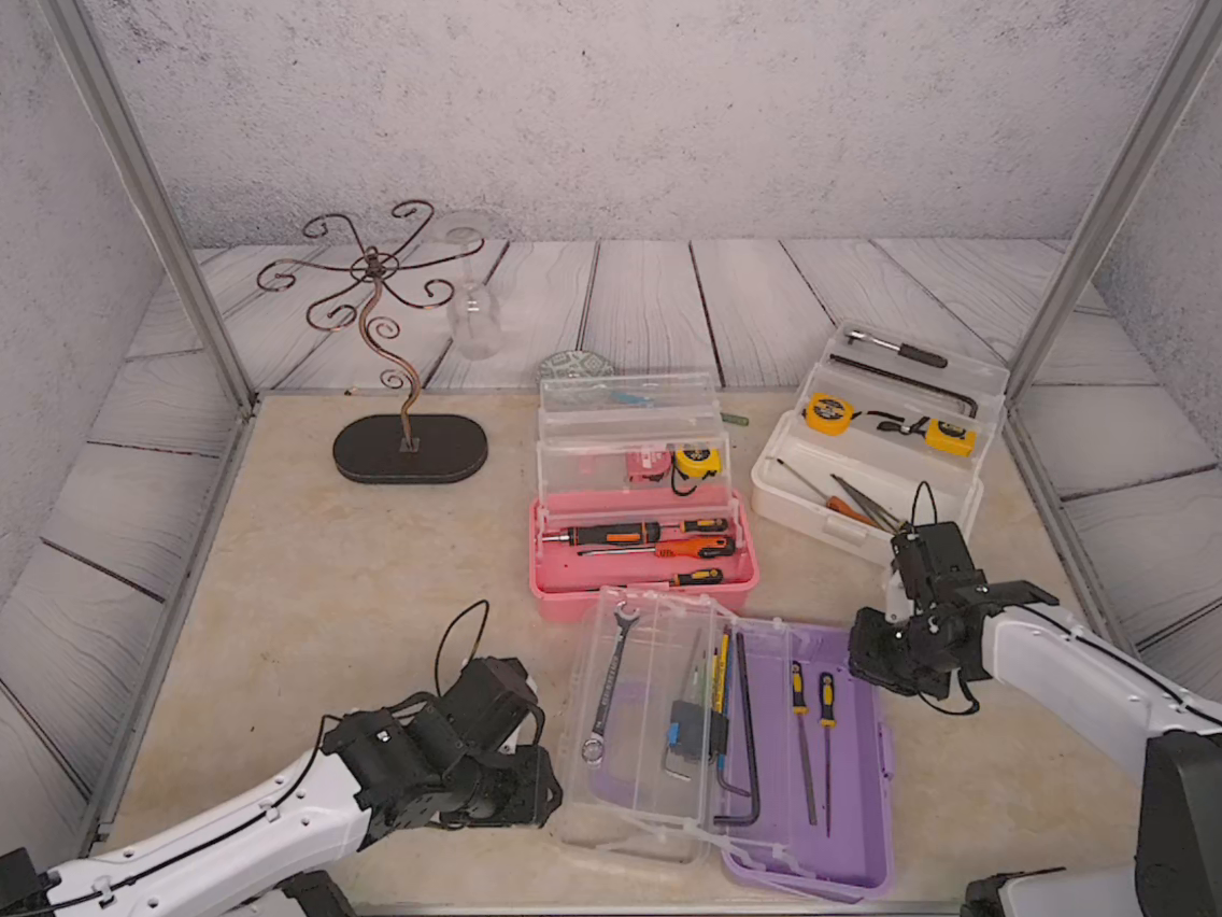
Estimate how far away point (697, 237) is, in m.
1.077
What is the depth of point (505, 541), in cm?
106.5
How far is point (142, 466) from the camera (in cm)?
100.2
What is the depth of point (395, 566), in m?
1.042
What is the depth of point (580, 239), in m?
1.076
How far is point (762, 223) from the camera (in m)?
1.061
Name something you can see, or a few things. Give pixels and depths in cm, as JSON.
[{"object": "pink toolbox with clear lid", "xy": [634, 488], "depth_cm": 102.9}, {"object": "yellow tape measure pink box", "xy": [709, 463], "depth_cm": 102.6}, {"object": "yellow tape measure", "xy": [952, 438], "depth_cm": 104.9}, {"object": "clear glass bottle", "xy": [474, 316], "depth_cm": 106.0}, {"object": "yellow tape measure", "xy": [828, 414], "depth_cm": 107.4}, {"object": "long black hex key", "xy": [971, 405], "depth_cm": 105.9}]
